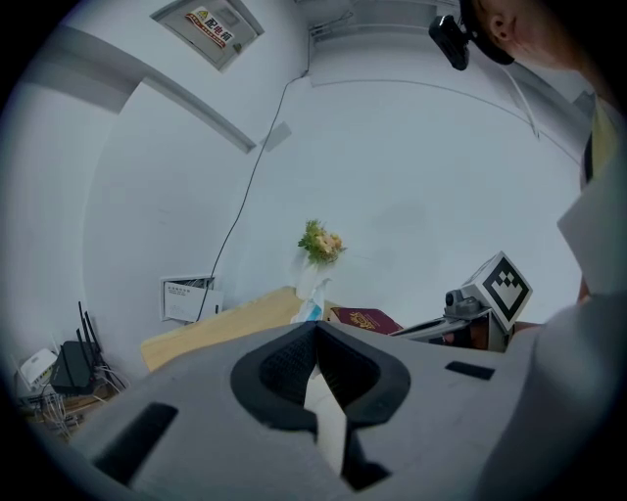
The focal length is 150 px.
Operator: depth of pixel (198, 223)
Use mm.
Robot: I'd say 607 mm.
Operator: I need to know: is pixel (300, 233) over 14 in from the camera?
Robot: Yep.
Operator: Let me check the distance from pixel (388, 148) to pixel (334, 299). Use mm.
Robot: They're about 751 mm apart.
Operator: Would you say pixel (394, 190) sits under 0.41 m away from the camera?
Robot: Nope.
